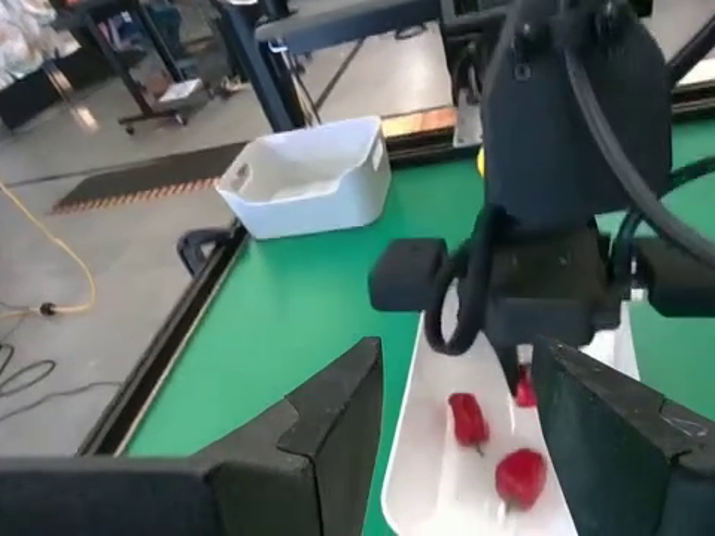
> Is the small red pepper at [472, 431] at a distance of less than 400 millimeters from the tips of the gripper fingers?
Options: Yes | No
Yes
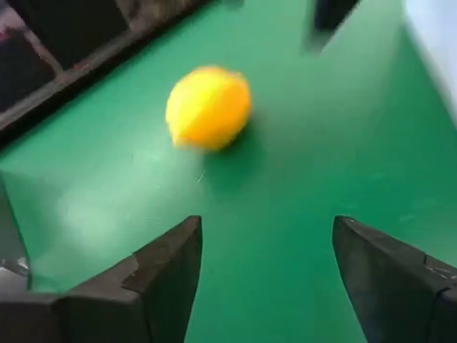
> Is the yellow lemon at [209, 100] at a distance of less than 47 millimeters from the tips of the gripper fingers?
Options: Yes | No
No
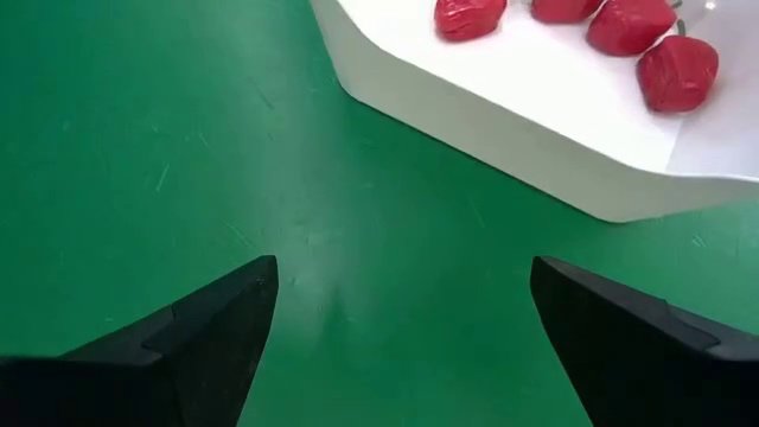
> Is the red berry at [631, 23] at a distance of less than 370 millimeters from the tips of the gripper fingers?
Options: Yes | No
Yes
